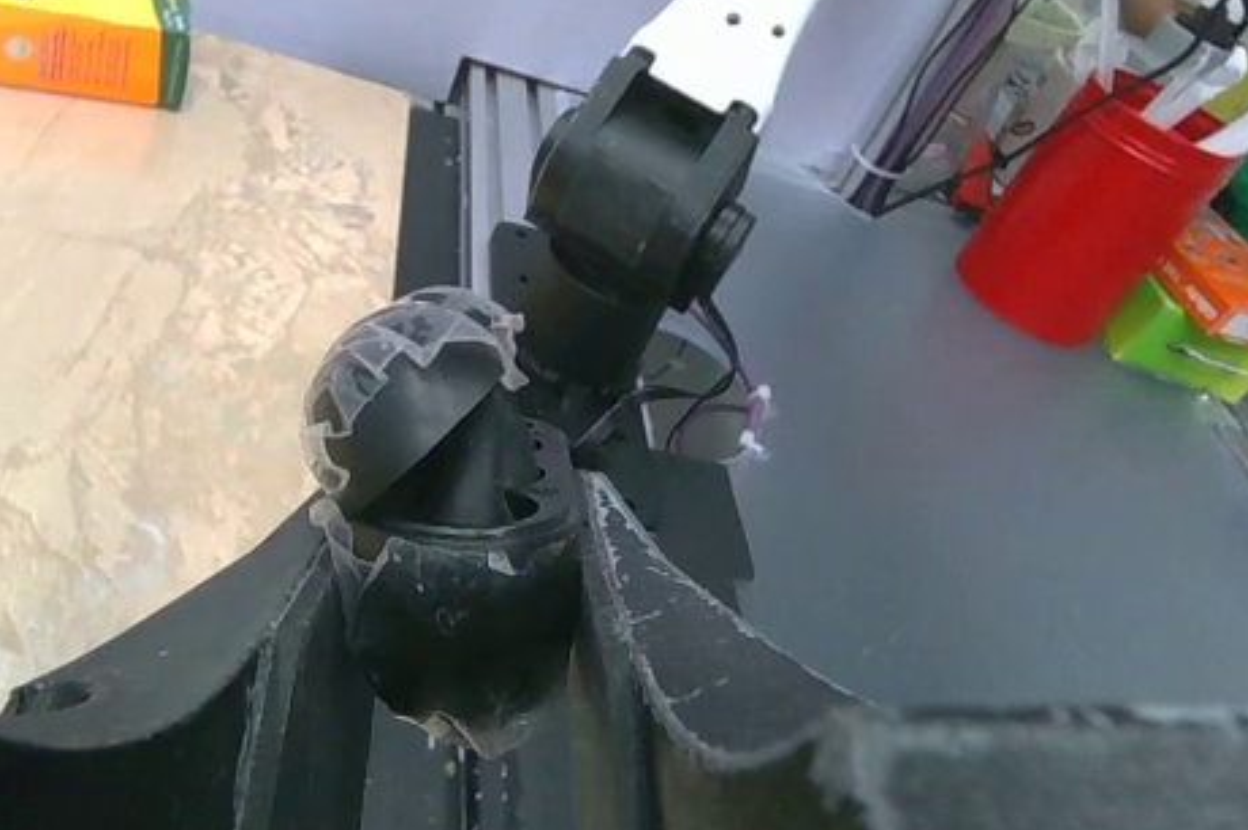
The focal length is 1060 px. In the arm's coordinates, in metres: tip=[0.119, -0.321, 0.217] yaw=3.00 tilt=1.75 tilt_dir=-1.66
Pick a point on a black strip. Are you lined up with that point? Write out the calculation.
Black strip: pixel (427, 248)
Spot straight below the gripper: below the image
Error right in the image ≈ 0.019 m
Error up in the image ≈ 0.369 m
Image right, in the arm's axes = (cos(yaw), sin(yaw)) = (cos(3.00), sin(3.00)) = (-0.990, 0.141)
Image up, in the arm's axes = (-sin(yaw), cos(yaw)) = (-0.141, -0.990)
Move = error right × image right + error up × image up = 0.019 × (-0.990, 0.141) + 0.369 × (-0.141, -0.990) = (-0.071, -0.363) m
Target = tip + move = (0.119, -0.321) + (-0.071, -0.363) = (0.048, -0.684) m
Distance to move = √((-0.071)² + (-0.363)²) = 0.370 m
Lined up (within 0.02 m)? 0.370 ≥ 0.02, so no
